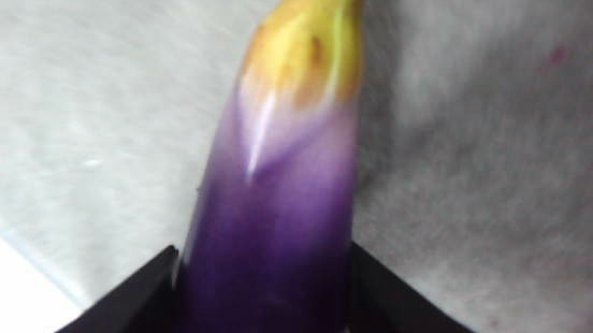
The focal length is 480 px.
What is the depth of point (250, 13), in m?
0.119
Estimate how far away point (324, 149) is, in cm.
9.1
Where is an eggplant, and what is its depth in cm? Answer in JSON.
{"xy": [283, 188], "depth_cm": 8.8}
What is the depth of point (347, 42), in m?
0.095
